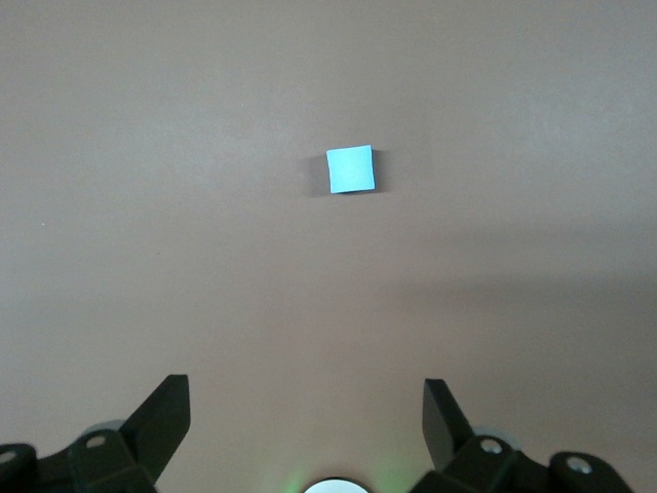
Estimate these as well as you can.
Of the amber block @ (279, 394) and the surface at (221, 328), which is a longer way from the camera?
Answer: I don't see an amber block.
Give me the depth of the surface at (401, 222).
Answer: 24 inches, roughly.
Please report the distance between the lens and the blue block @ (350, 169).
Answer: 21 inches.
Depth reading at the surface at (122, 240)?
Answer: It's about 25 inches away.
